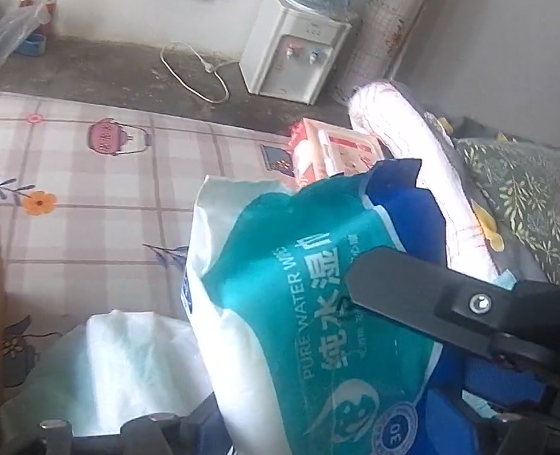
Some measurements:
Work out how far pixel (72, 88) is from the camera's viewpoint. 144.9 cm.
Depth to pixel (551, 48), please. 198.7 cm.
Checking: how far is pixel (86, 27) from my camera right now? 164.9 cm.
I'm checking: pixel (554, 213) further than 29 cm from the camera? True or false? True.
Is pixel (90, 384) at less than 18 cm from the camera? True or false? False.
